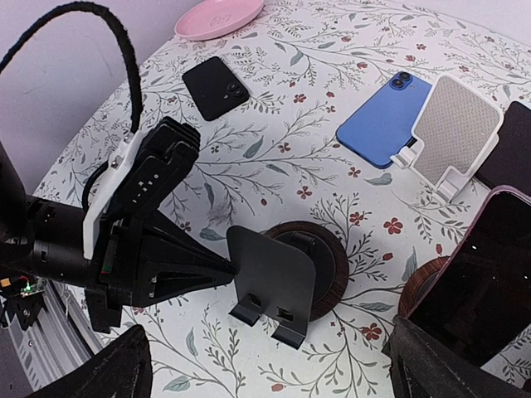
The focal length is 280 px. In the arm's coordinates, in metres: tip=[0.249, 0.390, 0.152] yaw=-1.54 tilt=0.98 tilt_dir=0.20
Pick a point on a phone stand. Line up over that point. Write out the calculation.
Phone stand: at (292, 269)
Where the gripper would land: (314, 340)
Gap right in the image ≈ -0.004 m
Gap up in the image ≈ 0.047 m
Image right, in the arm's axes = (cos(yaw), sin(yaw)) = (cos(-1.54), sin(-1.54)) = (0.031, -1.000)
Image up, in the arm's axes = (-sin(yaw), cos(yaw)) = (1.000, 0.031)
Move = gap right × image right + gap up × image up = -0.004 × (0.031, -1.000) + 0.047 × (1.000, 0.031) = (0.047, 0.005) m
Target = tip + move = (0.249, 0.390) + (0.047, 0.005) = (0.296, 0.395) m
Distance to move = √(0.047² + 0.005²) = 0.047 m
Lined up to begin with (within 0.02 m)? 0.047 ≥ 0.02, so no
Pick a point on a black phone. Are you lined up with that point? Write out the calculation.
Black phone: at (216, 90)
Where the gripper would land: (314, 340)
Gap right in the image ≈ -0.104 m
Gap up in the image ≈ 0.322 m
Image right, in the arm's axes = (cos(yaw), sin(yaw)) = (cos(-1.54), sin(-1.54)) = (0.031, -1.000)
Image up, in the arm's axes = (-sin(yaw), cos(yaw)) = (1.000, 0.031)
Move = gap right × image right + gap up × image up = -0.104 × (0.031, -1.000) + 0.322 × (1.000, 0.031) = (0.319, 0.114) m
Target = tip + move = (0.249, 0.390) + (0.319, 0.114) = (0.568, 0.504) m
Distance to move = √(0.319² + 0.114²) = 0.339 m
Lined up (within 0.02 m)? 0.339 ≥ 0.02, so no
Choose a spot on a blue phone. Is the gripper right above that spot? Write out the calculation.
Blue phone: at (377, 130)
Where the gripper would land: (314, 340)
Gap right in the image ≈ 0.088 m
Gap up in the image ≈ 0.199 m
Image right, in the arm's axes = (cos(yaw), sin(yaw)) = (cos(-1.54), sin(-1.54)) = (0.031, -1.000)
Image up, in the arm's axes = (-sin(yaw), cos(yaw)) = (1.000, 0.031)
Move = gap right × image right + gap up × image up = 0.088 × (0.031, -1.000) + 0.199 × (1.000, 0.031) = (0.202, -0.082) m
Target = tip + move = (0.249, 0.390) + (0.202, -0.082) = (0.451, 0.308) m
Distance to move = √(0.202² + (-0.082)²) = 0.218 m
Lined up (within 0.02 m)? 0.218 ≥ 0.02, so no
